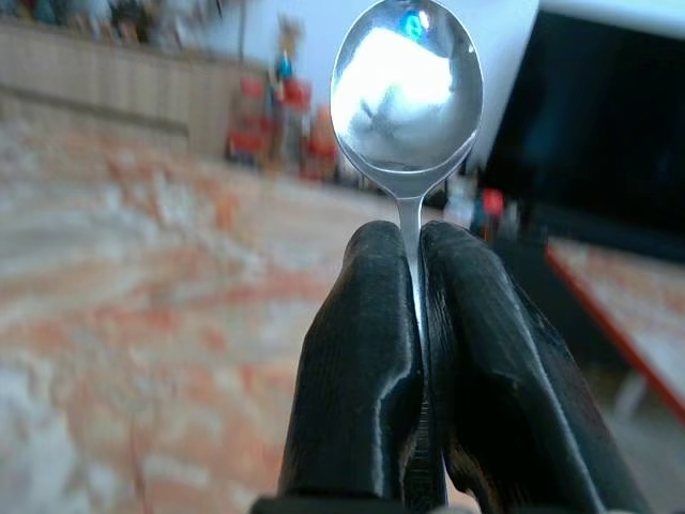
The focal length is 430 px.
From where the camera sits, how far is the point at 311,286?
0.458 metres

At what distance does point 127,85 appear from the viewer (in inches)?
40.94

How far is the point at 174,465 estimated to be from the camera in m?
0.236

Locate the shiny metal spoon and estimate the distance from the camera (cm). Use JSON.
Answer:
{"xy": [408, 90], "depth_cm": 11.4}

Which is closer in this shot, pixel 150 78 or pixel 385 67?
pixel 385 67

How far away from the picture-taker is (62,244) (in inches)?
17.22

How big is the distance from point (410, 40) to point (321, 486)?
0.347ft

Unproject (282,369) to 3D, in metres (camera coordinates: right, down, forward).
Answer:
(-0.046, 0.089, 0.328)

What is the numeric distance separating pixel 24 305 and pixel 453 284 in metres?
0.376

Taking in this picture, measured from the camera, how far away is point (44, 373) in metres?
0.277

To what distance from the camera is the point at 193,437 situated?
0.838 ft

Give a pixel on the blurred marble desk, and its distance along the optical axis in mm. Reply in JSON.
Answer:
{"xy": [127, 268], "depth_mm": 419}

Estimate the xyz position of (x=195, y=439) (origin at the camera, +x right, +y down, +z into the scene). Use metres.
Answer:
(-0.087, 0.111, 0.255)

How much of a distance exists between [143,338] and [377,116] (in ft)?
0.935

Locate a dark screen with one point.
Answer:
(600, 127)

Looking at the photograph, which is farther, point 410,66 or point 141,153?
point 141,153

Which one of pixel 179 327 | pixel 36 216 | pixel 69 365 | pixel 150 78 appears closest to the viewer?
pixel 69 365

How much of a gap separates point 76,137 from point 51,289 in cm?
60.1

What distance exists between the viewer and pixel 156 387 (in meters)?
0.286

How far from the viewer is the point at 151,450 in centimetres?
24.2
